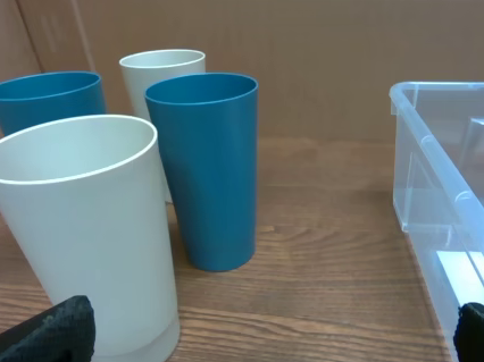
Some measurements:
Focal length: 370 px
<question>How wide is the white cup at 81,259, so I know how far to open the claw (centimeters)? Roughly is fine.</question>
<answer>Something like 8 cm.</answer>
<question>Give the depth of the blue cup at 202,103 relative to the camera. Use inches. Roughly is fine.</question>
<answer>Around 10 in.</answer>
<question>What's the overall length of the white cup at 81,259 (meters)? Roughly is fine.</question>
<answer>My estimate is 0.18 m.</answer>
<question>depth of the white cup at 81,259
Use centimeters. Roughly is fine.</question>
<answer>About 19 cm.</answer>
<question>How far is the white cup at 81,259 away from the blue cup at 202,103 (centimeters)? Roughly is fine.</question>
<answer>Around 12 cm.</answer>
